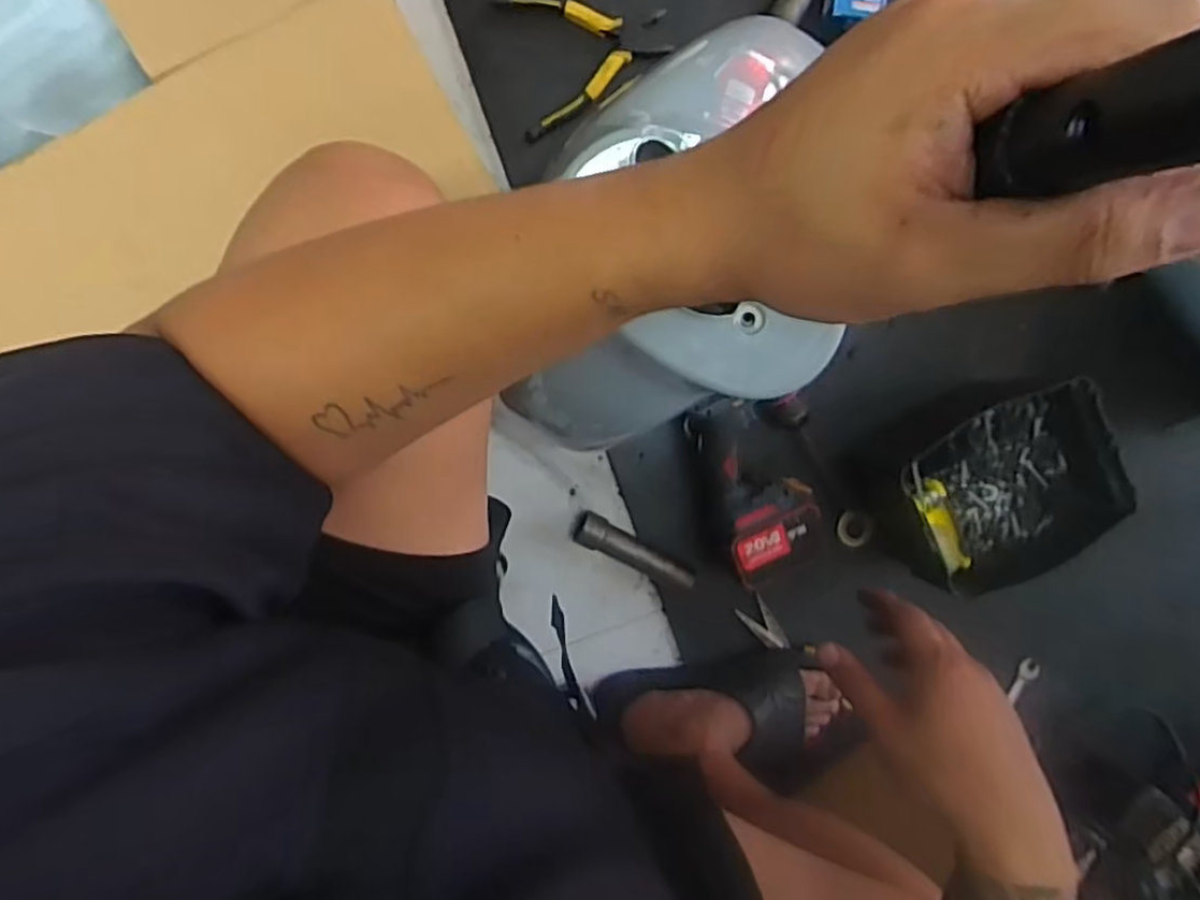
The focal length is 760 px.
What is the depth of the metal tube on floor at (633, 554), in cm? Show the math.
Endpoints: (574, 521), (693, 587)
Actual span ≈ 16.3 cm
Span in the image = sqrt((693 - 574)^2 + (587 - 521)^2) = 136 px
Distance = focal length * actual span / span in the image = 760 * 16.3 / 136 = 91.1 cm
